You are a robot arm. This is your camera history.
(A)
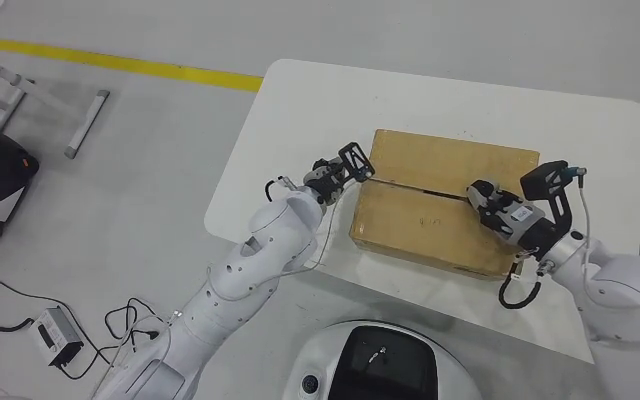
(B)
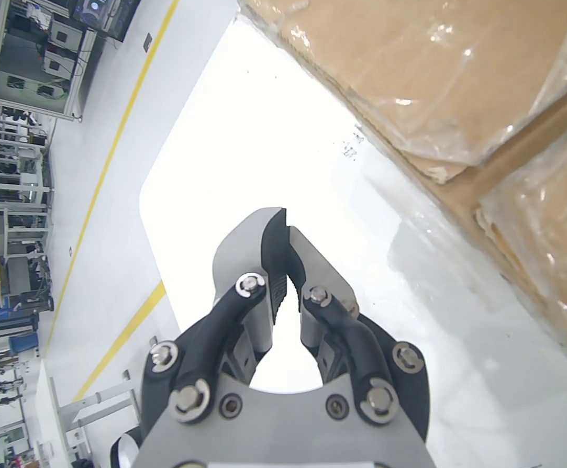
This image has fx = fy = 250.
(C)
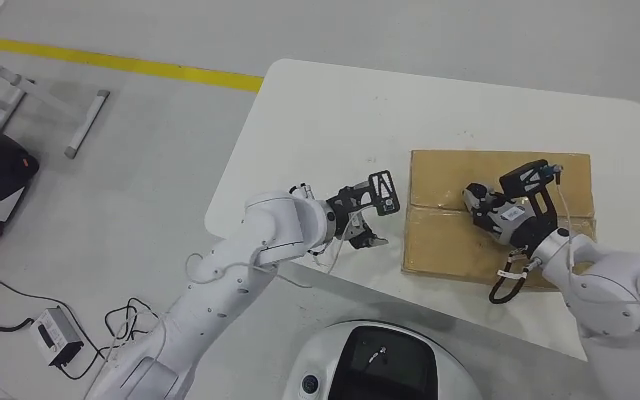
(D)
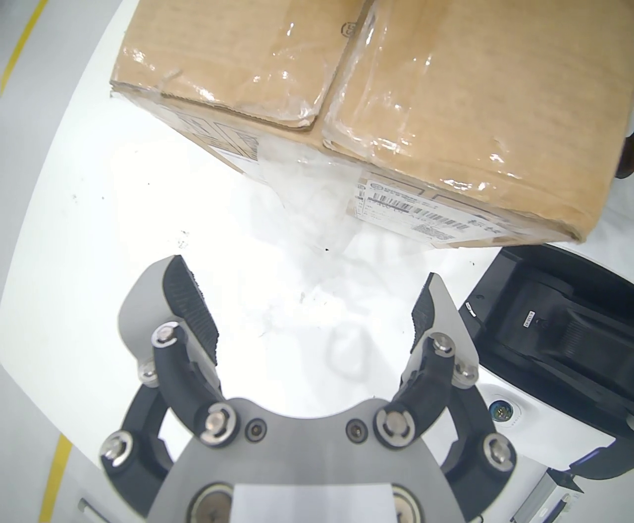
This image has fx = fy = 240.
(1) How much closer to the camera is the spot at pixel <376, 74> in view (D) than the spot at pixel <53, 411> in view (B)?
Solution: 1.05 m
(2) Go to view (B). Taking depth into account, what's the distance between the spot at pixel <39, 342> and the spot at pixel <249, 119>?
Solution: 6.09 m
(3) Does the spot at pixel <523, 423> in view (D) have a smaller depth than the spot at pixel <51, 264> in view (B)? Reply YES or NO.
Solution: YES
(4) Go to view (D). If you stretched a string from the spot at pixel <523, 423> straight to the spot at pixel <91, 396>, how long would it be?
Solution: 0.81 m
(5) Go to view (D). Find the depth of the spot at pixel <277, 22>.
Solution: 0.09 m
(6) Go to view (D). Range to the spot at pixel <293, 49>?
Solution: 0.09 m
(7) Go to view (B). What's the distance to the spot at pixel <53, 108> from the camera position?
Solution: 2.53 m
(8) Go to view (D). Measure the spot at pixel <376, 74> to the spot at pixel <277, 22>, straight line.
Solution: 0.05 m
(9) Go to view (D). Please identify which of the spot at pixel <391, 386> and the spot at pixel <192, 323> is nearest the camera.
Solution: The spot at pixel <192, 323>
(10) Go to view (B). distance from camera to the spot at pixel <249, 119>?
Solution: 0.32 m
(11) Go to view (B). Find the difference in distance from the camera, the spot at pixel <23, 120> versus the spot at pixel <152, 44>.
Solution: 1.90 m
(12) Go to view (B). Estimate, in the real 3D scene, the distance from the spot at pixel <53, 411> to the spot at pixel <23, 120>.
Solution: 4.70 m
